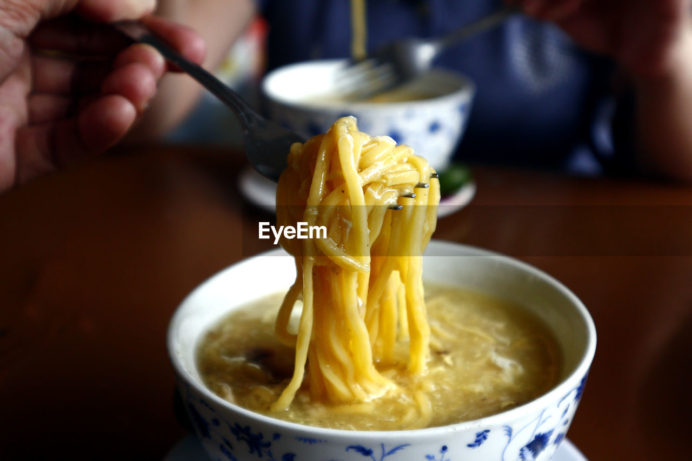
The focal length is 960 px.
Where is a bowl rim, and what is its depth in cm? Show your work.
Pixel: (457, 426)
Endpoints: (177, 371), (595, 350)
Size in pixels = sqrt((595 - 177)**2 + (371 - 350)**2) = 419 px
Physical size ~ 13.5 cm
Depth = focal length * physical size / size in pixels = 960 * 13.5 / 419 = 30.9 cm
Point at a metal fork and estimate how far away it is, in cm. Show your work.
Pixel: (253, 124)
Endpoints: (123, 21), (285, 160)
Size in pixels = sqrt((285 - 123)**2 + (160 - 21)**2) = 213 px
Physical size ~ 8.7 cm
Depth = focal length * physical size / size in pixels = 960 * 8.7 / 213 = 39.2 cm
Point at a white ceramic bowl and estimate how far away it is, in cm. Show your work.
Pixel: (373, 118)
Endpoints: (264, 93), (467, 120)
Size in pixels = sqrt((467 - 264)**2 + (120 - 93)**2) = 205 px
Physical size ~ 12.7 cm
Depth = focal length * physical size / size in pixels = 960 * 12.7 / 205 = 59.5 cm
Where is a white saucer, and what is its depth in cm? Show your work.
Pixel: (267, 194)
Endpoints: (240, 187), (471, 200)
Size in pixels = sqrt((471 - 240)**2 + (200 - 187)**2) = 231 px
Physical size ~ 14.2 cm
Depth = focal length * physical size / size in pixels = 960 * 14.2 / 231 = 59.0 cm
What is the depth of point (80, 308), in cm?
46.9
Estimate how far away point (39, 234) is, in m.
0.552
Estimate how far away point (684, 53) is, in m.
0.664
